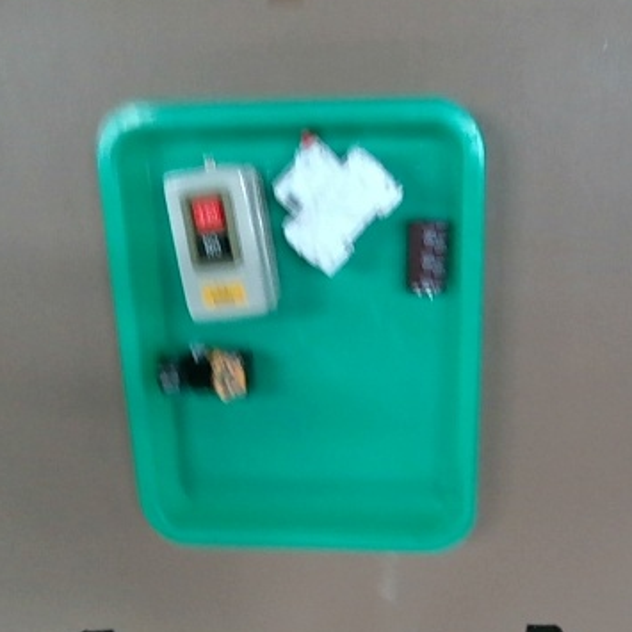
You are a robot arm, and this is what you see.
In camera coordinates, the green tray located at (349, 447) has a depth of 54.9 centimeters.
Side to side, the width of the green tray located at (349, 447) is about 26.0 centimeters.
